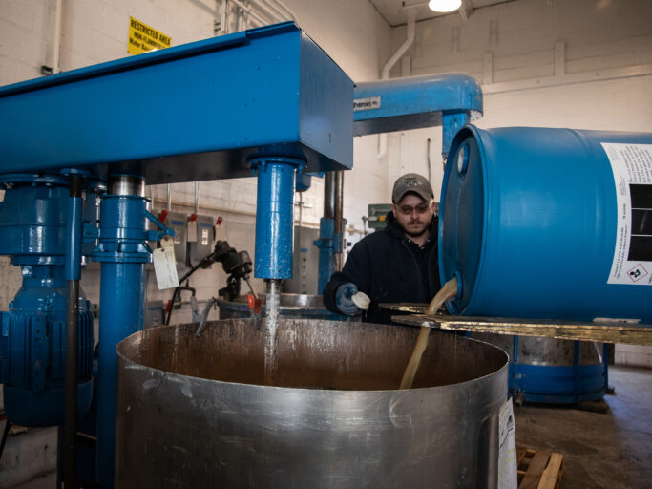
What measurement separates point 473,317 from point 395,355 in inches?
12.8

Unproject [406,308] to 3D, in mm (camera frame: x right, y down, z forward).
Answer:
(184, 148, 1003)

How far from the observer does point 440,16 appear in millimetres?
5984

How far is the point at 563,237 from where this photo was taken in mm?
774

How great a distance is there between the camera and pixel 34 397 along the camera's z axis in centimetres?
121

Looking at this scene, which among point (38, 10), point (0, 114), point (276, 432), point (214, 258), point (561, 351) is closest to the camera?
point (276, 432)

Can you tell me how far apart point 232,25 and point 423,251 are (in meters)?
2.42

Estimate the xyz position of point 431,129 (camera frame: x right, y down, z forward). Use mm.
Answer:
(1436, -1578, 5992)

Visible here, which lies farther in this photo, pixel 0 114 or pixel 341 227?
pixel 341 227

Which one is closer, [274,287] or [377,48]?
[274,287]

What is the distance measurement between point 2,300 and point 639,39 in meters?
6.44

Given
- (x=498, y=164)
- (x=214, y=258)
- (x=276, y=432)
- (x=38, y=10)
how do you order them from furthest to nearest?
1. (x=214, y=258)
2. (x=38, y=10)
3. (x=498, y=164)
4. (x=276, y=432)

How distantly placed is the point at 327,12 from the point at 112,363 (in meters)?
4.43

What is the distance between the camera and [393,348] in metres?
1.08

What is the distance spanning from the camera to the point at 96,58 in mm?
2276

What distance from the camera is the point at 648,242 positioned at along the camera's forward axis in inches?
29.3

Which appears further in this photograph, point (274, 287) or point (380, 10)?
point (380, 10)

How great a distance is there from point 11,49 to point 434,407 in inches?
91.8

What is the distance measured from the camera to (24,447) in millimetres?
2014

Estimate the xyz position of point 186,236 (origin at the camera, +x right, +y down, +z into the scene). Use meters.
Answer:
(-0.90, -0.05, 2.77)

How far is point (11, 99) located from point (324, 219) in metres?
2.20

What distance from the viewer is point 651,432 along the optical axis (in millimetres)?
2996

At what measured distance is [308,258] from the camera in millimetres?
4059
